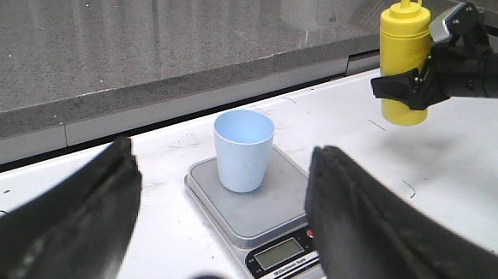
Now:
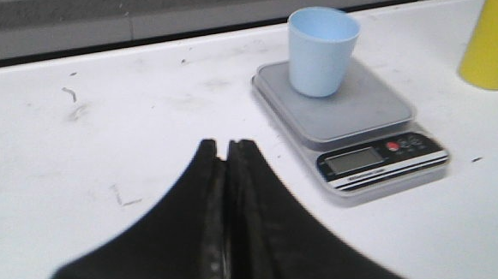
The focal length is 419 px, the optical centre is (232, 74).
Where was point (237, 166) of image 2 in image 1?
on the gripper
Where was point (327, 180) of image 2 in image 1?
[256, 277]
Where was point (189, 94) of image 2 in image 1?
hidden
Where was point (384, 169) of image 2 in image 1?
[305, 258]
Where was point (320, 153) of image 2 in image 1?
[248, 250]
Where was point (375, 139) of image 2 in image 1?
[296, 228]
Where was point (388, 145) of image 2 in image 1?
[308, 232]
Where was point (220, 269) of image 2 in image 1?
on the gripper
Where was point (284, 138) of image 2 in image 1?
[217, 235]
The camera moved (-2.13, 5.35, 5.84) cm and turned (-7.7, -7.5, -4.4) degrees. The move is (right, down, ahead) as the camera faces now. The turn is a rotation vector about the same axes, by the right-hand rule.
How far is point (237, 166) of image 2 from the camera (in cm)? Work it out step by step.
Match in image 1: it moves with the camera, so can't triangulate
Depth ≈ 10.7 cm
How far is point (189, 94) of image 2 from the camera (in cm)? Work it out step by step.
Match in image 1: hidden, so can't triangulate
Depth ≈ 53.3 cm
